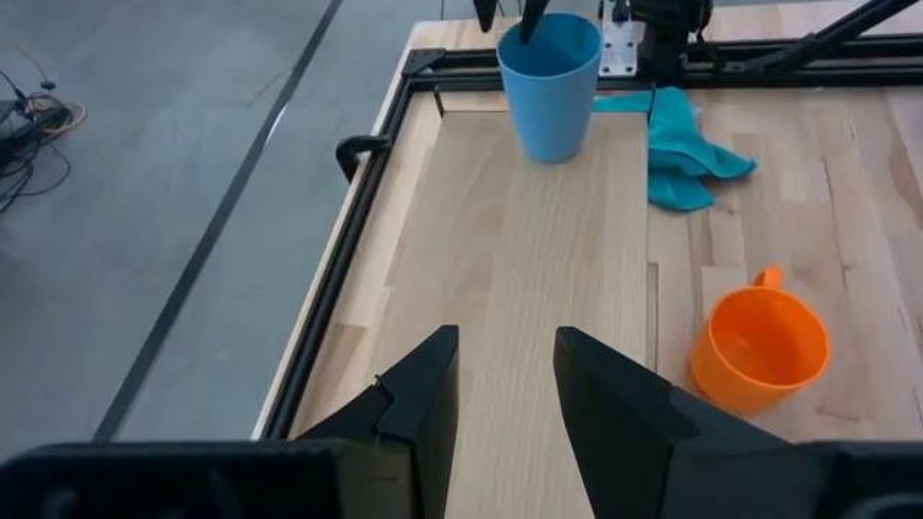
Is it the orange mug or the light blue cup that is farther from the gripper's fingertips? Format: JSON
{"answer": "orange mug"}
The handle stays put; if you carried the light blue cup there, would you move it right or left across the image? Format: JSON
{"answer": "right"}
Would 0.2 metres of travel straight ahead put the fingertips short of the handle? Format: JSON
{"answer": true}
